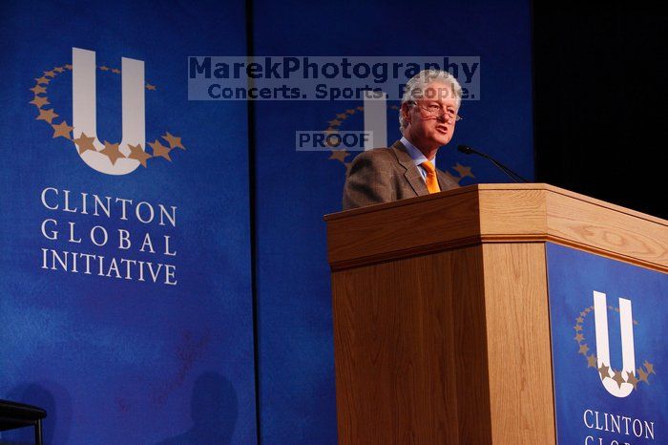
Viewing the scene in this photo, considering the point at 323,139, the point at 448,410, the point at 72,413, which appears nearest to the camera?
the point at 448,410

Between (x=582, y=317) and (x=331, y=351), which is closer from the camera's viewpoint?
(x=582, y=317)

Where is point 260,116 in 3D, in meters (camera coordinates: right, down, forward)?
(-0.32, -0.46, 9.57)

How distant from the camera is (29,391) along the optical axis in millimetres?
7988

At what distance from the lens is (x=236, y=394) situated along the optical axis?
8922 mm

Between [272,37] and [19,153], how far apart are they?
5.57 feet

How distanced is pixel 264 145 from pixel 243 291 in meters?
0.73

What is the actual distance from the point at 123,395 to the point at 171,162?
1166mm

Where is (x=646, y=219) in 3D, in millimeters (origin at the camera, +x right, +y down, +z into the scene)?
(815, -9, 5766)

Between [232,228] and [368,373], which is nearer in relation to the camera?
[368,373]

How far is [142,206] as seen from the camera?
887 centimetres

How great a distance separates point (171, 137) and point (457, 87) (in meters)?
2.23

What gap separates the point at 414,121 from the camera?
23.8ft

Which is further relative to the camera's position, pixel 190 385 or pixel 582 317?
pixel 190 385

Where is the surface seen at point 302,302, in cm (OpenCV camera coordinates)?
(-13, 34, 930)

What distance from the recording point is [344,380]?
5605 mm

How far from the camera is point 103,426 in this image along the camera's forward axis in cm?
825

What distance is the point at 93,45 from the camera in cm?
894

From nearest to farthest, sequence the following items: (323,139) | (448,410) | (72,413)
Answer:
(448,410)
(72,413)
(323,139)

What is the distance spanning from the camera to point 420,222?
5.40 m

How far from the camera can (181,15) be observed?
9.45 meters

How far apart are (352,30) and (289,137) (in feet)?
2.15

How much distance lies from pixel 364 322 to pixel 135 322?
10.4 feet
